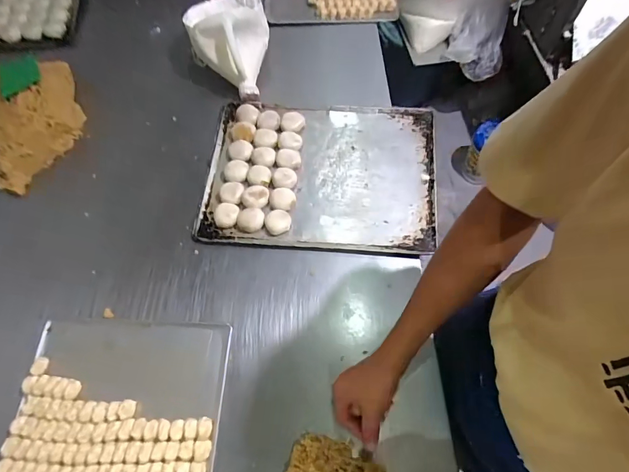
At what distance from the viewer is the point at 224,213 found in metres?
0.723

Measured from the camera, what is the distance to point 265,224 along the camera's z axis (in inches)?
28.43

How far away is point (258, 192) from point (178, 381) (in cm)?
37.9

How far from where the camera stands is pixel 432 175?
748 mm

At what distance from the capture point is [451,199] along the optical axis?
5.804ft

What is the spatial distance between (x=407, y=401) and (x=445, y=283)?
0.244m

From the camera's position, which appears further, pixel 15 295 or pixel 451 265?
pixel 15 295

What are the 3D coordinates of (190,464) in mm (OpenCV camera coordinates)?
(-191, 355, 557)

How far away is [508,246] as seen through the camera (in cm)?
43.8

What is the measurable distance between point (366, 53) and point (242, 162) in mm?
529

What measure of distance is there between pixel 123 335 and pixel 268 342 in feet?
0.854

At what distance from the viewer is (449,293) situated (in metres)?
0.467

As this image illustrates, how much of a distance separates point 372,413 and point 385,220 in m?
0.359

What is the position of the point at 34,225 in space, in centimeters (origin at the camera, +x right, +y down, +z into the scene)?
(-59.0, -2.0, 80.5)

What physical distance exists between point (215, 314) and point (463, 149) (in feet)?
5.229

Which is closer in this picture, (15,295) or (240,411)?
(240,411)

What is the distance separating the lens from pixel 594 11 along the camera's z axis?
1148mm

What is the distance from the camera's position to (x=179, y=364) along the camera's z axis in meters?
0.640

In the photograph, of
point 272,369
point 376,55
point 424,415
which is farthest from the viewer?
point 376,55

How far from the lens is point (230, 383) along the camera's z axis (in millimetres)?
620

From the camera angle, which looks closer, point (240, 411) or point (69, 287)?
point (240, 411)

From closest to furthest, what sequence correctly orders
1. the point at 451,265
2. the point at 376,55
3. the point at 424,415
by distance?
1. the point at 451,265
2. the point at 424,415
3. the point at 376,55

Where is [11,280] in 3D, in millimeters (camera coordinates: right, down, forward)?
(-642, 97, 806)
